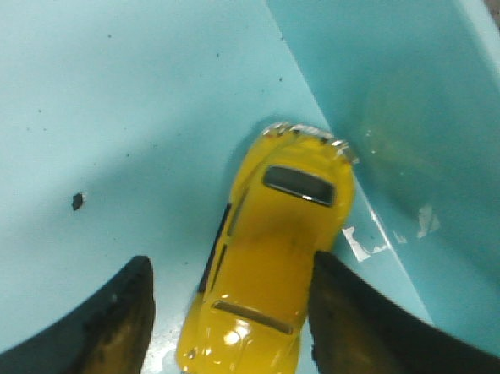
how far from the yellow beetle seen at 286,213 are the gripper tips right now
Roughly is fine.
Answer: 0.04 metres.
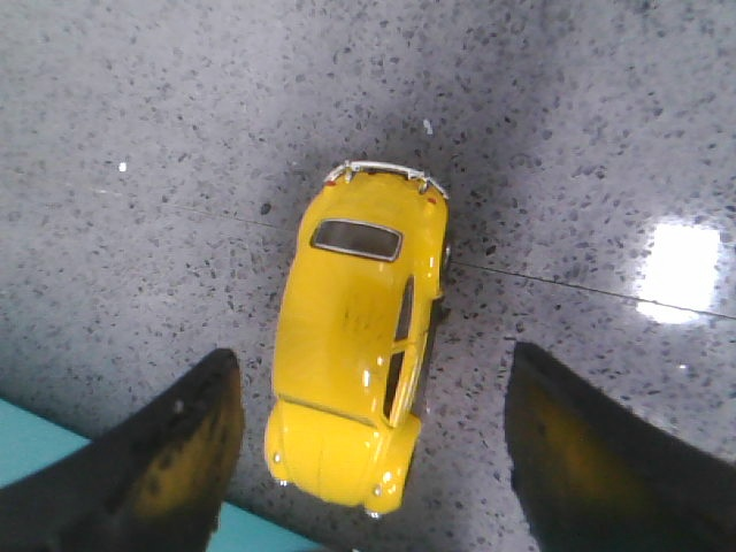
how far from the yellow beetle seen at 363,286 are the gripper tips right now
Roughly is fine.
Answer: 0.04 metres.
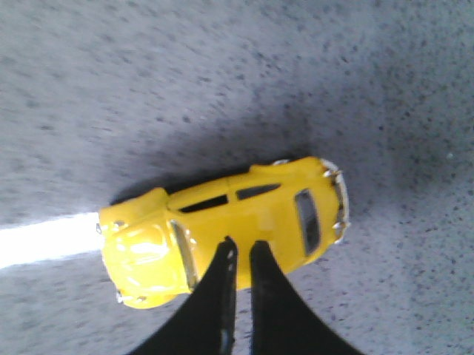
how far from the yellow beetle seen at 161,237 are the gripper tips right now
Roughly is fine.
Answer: 0.04 metres.
